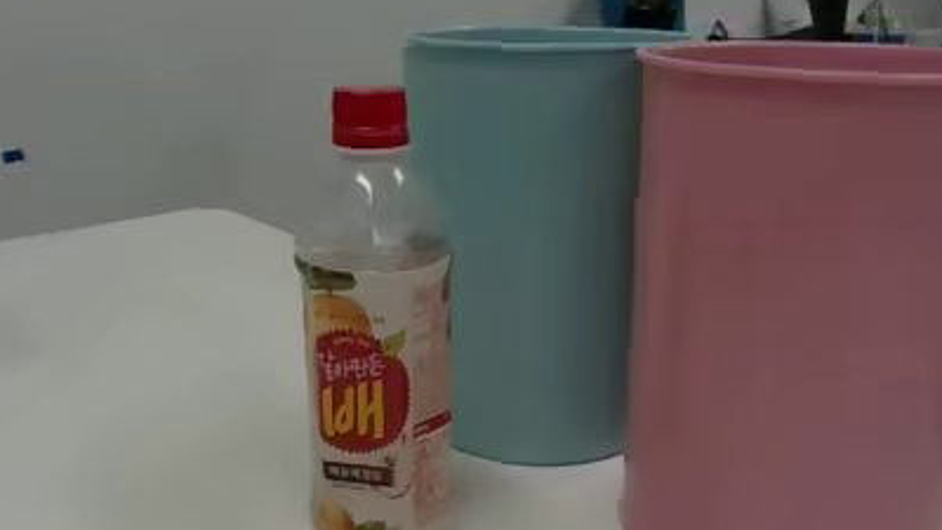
1. Moving sideways, through which edge could the pink bin located at (818, 305) leave the frame only after the longer trip: left or right? Return JSON.
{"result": "left"}
2. If a robot planned a grasp for the bottle located at (375, 272) assuming it was the size of the cap located at (352, 116), would it underestimate or overestimate the object's width? Return JSON.
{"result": "underestimate"}
3. If you cropped rows off the bottom of the photo one at a time, which of the bottle located at (375, 272) or the cap located at (352, 116) would disappear first? Return JSON.
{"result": "the bottle"}
4. In a largest-first ranking, would it be wrong to place the bottle located at (375, 272) behind the cap located at (352, 116)? Return JSON.
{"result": "yes"}
